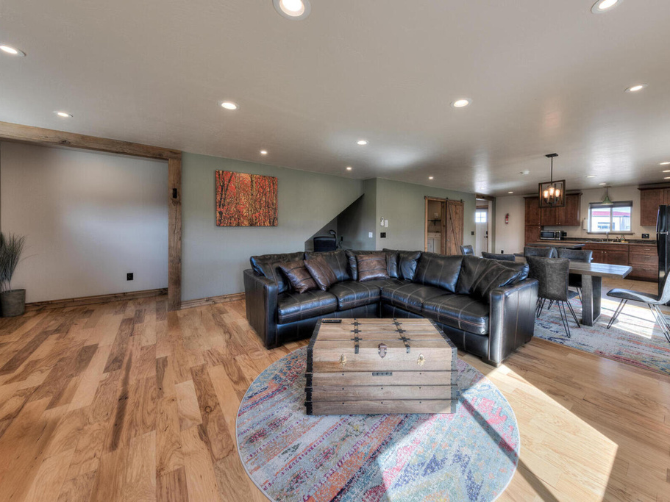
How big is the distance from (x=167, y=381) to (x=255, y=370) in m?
0.68

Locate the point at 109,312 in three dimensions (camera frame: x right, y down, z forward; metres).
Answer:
(-3.29, 0.90, 3.87)

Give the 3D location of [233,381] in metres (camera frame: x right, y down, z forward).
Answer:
(-0.83, 1.07, 2.15)

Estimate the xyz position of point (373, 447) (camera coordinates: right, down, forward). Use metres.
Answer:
(0.22, 1.12, 1.50)

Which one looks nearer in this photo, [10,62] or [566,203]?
[10,62]

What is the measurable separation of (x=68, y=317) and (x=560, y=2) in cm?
570

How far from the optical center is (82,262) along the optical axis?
4174mm

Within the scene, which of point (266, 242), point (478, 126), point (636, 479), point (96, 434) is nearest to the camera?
point (636, 479)

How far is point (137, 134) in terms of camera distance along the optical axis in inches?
129

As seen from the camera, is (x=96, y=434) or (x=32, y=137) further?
(x=32, y=137)

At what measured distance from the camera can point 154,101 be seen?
2406 mm

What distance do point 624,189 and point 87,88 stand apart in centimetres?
1065

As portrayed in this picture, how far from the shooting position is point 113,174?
4.35 m

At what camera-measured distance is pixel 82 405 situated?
187 cm

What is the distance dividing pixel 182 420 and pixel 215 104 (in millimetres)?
2570

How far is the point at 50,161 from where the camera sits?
12.8 feet

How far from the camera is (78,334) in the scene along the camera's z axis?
3.06 metres

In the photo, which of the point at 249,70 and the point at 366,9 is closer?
the point at 366,9

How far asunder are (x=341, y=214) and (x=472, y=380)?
17.8ft

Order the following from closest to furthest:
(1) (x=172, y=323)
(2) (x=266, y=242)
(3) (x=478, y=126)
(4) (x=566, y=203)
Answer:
(3) (x=478, y=126) < (1) (x=172, y=323) < (2) (x=266, y=242) < (4) (x=566, y=203)

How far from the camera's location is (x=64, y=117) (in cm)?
281

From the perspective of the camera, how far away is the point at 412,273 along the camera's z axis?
375cm

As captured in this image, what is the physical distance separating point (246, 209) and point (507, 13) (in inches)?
160
